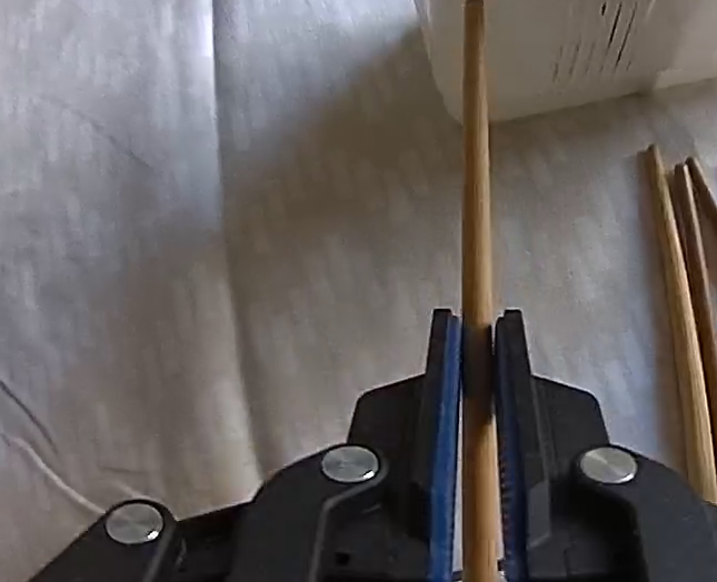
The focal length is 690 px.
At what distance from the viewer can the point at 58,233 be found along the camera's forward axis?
0.215m

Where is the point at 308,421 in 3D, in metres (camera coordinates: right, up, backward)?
(-0.014, -0.037, -0.189)

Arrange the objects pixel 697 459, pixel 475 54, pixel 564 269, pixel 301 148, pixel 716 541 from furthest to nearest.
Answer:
pixel 301 148
pixel 564 269
pixel 697 459
pixel 475 54
pixel 716 541

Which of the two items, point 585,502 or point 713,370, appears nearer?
point 585,502

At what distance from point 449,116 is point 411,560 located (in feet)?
0.515

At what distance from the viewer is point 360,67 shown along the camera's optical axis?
214 millimetres

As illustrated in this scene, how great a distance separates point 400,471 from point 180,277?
132 mm

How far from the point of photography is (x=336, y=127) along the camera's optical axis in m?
0.210

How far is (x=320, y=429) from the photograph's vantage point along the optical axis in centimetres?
18.8

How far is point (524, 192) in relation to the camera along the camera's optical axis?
19.6 cm

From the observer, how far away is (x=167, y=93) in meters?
0.222

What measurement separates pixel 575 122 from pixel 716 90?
51mm

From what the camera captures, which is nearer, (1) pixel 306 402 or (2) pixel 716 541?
(2) pixel 716 541

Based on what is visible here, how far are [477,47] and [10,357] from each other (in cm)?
17.5

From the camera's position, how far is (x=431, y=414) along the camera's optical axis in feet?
0.318

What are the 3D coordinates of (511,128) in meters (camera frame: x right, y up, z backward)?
(0.047, 0.050, -0.202)

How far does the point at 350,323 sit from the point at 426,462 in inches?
4.21

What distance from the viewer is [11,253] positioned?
21.6 centimetres

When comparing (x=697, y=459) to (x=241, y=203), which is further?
(x=241, y=203)

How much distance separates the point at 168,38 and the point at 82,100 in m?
0.039

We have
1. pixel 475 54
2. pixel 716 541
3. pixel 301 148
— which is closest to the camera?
pixel 716 541

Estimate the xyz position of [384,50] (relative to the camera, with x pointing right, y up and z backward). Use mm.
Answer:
(7, 79, -215)

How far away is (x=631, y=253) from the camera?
18.7 cm
